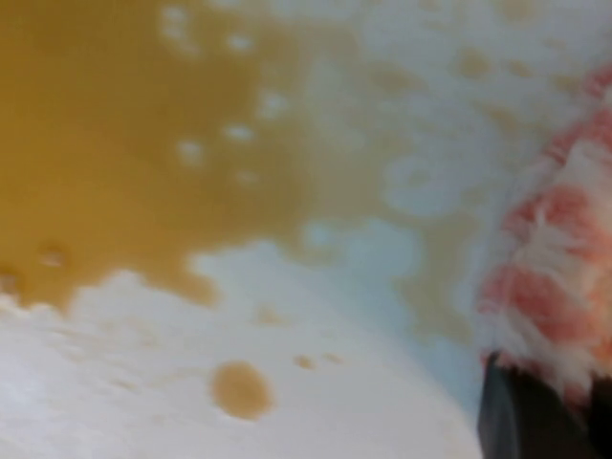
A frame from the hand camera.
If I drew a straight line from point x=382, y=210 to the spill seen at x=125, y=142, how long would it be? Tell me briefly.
About 0.064 meters, straight-line.
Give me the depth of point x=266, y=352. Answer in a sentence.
It's roughly 0.143 meters from the lens.
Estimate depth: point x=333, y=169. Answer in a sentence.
That's 0.133 meters.
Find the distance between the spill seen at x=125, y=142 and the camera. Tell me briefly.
0.142 meters or so.
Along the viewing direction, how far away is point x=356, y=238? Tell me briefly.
Roughly 0.134 meters from the viewpoint.
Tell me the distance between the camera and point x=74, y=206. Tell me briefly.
Roughly 0.147 meters.
